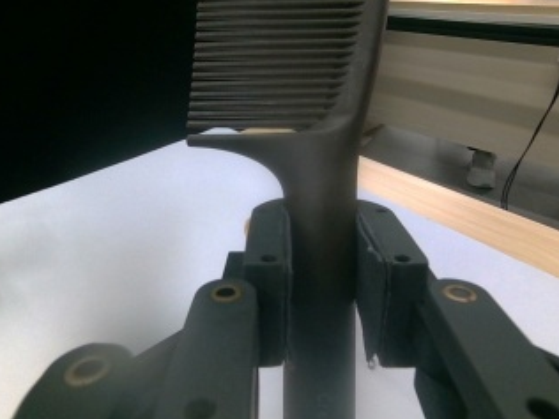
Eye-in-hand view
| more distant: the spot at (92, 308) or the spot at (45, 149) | The spot at (45, 149). |
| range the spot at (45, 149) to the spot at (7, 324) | 30.1 centimeters. |
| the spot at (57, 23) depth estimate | 50.9 centimeters. |
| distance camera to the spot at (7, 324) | 32.8 centimeters. |
